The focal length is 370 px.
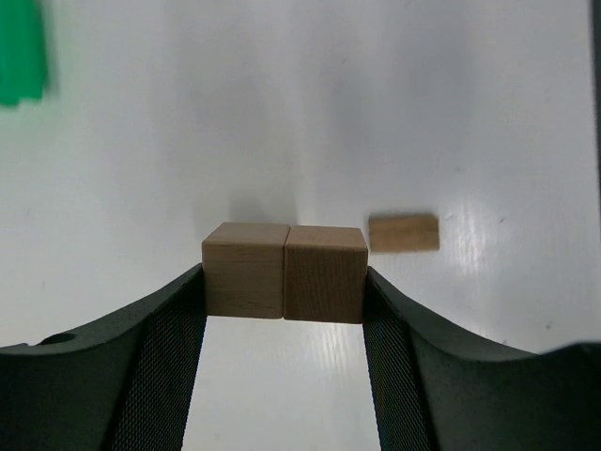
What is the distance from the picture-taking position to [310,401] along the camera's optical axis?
372 millimetres

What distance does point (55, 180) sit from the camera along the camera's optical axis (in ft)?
1.26

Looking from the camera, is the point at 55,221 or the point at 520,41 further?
the point at 55,221

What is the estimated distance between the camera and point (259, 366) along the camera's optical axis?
375 mm

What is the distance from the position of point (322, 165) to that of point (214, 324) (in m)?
0.19

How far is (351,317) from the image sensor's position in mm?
136

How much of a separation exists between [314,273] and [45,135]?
1.250 ft

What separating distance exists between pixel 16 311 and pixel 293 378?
32.7 cm

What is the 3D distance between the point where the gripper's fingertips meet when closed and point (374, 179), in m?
0.20

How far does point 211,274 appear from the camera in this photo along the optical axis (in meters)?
0.14

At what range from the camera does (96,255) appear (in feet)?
1.27

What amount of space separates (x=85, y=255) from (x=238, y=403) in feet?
0.74

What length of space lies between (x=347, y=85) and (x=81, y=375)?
31.0cm

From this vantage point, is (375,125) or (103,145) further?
(103,145)

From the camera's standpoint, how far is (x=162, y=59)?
0.34m

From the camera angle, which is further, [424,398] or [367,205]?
[367,205]

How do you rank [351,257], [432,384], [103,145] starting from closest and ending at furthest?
[432,384]
[351,257]
[103,145]

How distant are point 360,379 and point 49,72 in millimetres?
436

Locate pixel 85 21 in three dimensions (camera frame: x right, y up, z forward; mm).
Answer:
(-207, 200, 352)

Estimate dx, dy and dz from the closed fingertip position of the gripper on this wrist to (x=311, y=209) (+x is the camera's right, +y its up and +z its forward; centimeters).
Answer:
(1.7, 3.4, 19.3)

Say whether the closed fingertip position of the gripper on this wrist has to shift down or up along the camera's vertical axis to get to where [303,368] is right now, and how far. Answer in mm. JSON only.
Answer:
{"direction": "down", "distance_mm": 123}

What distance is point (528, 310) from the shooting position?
32.3 cm

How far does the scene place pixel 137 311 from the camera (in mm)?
95

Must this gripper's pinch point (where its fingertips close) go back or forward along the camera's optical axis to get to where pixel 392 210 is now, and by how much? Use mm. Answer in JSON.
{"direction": "forward", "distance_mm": 180}

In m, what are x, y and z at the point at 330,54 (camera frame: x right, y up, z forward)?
(0.027, 0.151, 0.319)

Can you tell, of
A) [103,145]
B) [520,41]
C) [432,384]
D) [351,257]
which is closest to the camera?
[432,384]

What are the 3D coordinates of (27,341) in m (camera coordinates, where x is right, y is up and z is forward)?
(-0.314, -0.132, 0.421)
